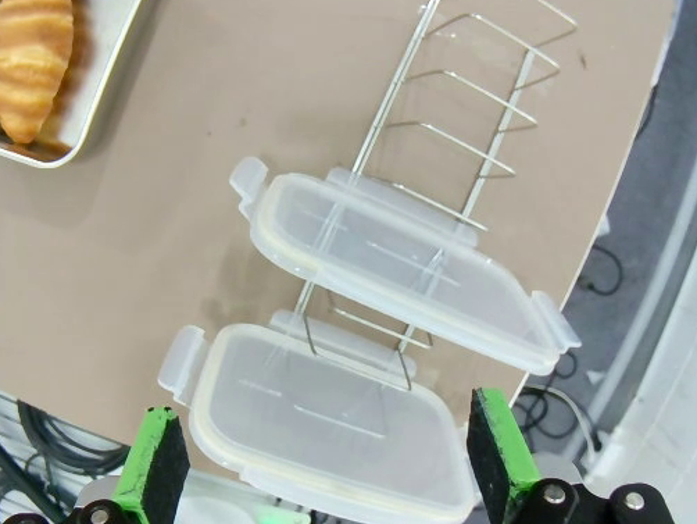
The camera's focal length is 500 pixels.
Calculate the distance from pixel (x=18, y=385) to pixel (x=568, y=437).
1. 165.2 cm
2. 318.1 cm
1.

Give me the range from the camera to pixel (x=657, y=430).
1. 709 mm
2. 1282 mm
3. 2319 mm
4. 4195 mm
2.

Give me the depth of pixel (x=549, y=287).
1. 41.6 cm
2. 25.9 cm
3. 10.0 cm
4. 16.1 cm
1.

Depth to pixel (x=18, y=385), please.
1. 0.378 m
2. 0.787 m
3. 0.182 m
1.

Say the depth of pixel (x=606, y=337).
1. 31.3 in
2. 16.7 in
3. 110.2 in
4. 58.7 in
4.

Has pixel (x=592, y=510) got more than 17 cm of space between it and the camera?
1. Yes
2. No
2.

